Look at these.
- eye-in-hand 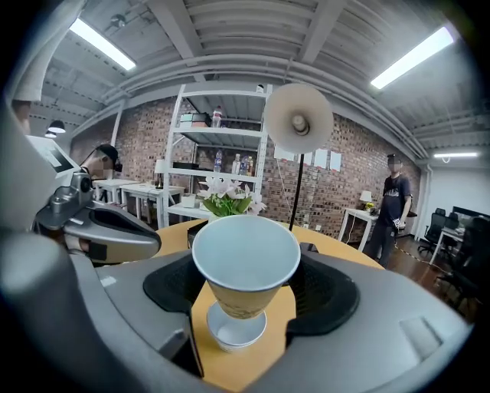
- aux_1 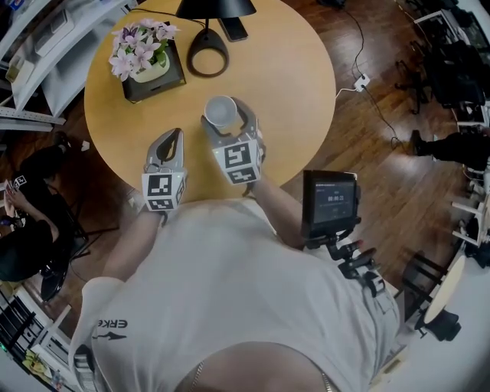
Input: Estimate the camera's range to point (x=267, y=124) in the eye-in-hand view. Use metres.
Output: 0.23 metres.
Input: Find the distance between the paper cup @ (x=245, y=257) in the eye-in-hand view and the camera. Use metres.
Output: 0.10 metres.
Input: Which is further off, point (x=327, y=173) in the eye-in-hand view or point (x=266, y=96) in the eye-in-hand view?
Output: Point (x=327, y=173) in the eye-in-hand view.
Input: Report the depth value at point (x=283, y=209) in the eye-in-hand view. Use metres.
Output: 1.65 metres.
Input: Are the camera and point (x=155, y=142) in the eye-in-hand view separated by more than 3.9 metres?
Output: No.
